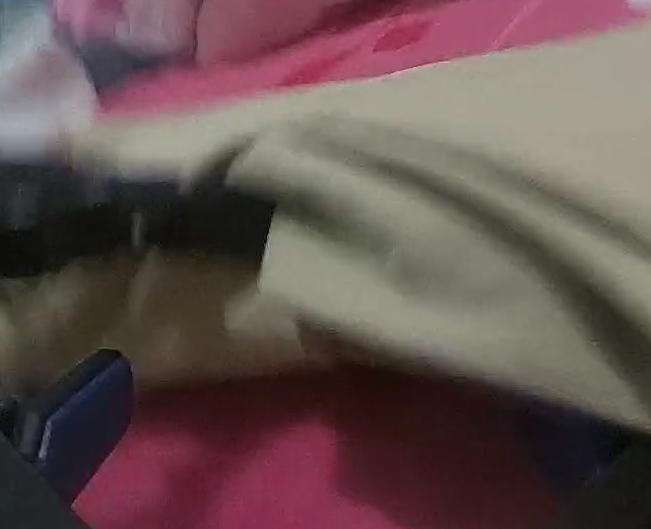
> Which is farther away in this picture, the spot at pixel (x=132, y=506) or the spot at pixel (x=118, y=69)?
The spot at pixel (x=118, y=69).
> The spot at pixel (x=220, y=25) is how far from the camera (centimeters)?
62.1 cm.
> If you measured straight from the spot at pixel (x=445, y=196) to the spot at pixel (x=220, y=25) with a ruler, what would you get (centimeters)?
53.9 cm.
